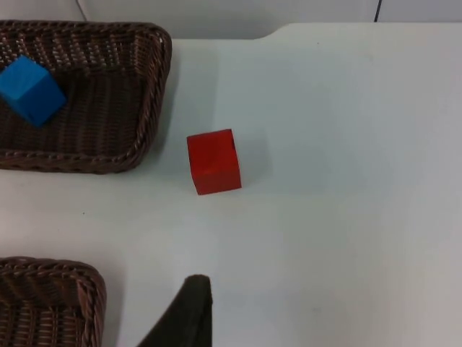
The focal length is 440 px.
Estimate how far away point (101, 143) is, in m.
0.514
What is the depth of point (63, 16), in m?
0.621
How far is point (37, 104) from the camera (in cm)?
50.7
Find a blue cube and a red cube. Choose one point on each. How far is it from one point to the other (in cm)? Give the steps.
Blue cube: at (29, 90), depth ≈ 48.8 cm
Red cube: at (214, 163), depth ≈ 45.0 cm
Gap across the image ≈ 21.9 cm
Depth gap = 48.8 − 45.0 = 3.8 cm
Distance = √(gap across the image² + depth gap²) = √(21.9² + 3.8²) = 22.2 cm
